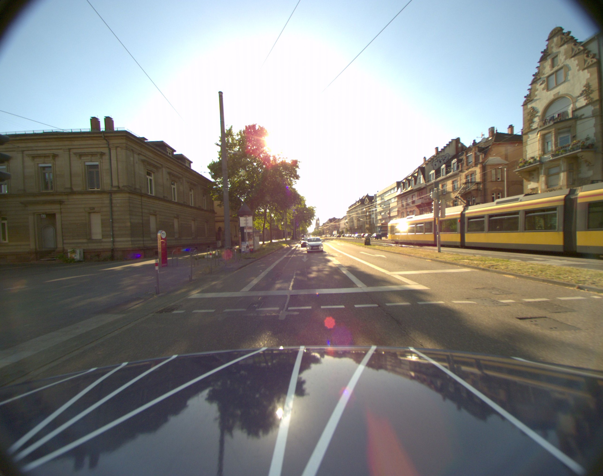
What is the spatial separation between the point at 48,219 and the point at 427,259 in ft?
92.4

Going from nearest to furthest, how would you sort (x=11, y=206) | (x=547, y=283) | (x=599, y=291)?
(x=599, y=291), (x=547, y=283), (x=11, y=206)

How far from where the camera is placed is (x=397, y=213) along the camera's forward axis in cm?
6058

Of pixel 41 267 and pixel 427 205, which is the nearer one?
pixel 41 267

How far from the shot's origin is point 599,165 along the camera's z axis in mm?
18882

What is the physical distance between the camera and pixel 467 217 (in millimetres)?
15976

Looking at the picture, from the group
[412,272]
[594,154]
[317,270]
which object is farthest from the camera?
[594,154]

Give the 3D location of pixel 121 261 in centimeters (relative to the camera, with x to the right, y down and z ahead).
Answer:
(-1374, 162, 1605)

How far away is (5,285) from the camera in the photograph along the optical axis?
863cm

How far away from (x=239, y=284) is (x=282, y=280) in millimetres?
1616

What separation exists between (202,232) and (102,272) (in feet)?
55.7

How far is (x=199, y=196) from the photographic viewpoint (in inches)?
1085

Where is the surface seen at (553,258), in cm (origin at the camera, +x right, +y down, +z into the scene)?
(1242, 90, 1050)

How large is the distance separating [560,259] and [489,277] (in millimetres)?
6610

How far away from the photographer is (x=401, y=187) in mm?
57512

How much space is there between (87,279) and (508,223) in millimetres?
25285

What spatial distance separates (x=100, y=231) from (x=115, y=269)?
22.8ft

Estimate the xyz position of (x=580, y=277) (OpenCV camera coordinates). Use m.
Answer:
(7.94, 1.05, 6.05)

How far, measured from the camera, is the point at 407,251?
15.4 metres

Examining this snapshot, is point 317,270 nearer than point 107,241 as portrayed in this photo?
Yes

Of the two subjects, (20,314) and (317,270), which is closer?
(20,314)

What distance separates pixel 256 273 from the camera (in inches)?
408

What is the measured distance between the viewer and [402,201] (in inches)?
2278
